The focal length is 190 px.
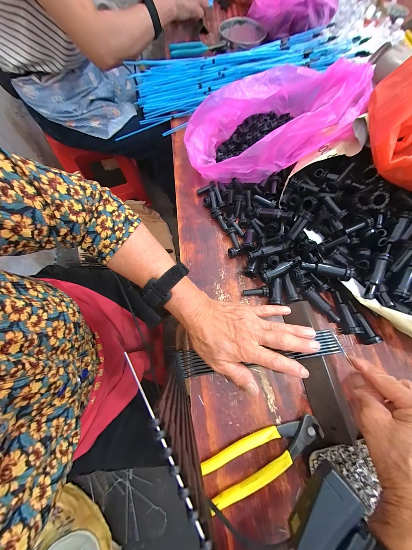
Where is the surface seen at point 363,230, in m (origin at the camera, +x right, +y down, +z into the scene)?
(0.229, -0.065, 0.278)

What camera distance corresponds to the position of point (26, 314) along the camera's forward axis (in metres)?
0.177

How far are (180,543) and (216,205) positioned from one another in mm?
1169

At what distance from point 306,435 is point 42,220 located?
0.386 metres

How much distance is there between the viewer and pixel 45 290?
21.9 cm

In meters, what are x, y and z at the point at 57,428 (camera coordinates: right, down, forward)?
(-0.163, 0.167, 0.208)

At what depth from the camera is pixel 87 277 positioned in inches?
18.40

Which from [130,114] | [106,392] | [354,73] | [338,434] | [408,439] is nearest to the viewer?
[408,439]

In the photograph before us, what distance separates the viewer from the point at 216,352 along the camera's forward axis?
243 mm

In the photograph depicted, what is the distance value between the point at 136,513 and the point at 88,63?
1.634 metres

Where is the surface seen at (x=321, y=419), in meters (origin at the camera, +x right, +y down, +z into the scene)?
(0.152, 0.190, 0.254)

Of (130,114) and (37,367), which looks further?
(130,114)

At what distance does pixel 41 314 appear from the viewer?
192mm

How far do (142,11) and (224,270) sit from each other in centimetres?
69.9

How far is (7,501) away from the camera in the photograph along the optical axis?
5.69 inches

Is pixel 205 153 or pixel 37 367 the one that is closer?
pixel 37 367

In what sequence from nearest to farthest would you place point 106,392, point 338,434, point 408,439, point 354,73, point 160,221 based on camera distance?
point 408,439
point 338,434
point 354,73
point 106,392
point 160,221

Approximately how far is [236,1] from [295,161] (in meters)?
0.768

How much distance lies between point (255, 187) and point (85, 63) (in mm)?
767

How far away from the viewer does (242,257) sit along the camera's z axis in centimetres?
33.3

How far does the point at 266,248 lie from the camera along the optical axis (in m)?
0.304

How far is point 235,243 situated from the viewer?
13.32 inches

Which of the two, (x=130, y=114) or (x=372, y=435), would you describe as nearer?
(x=372, y=435)
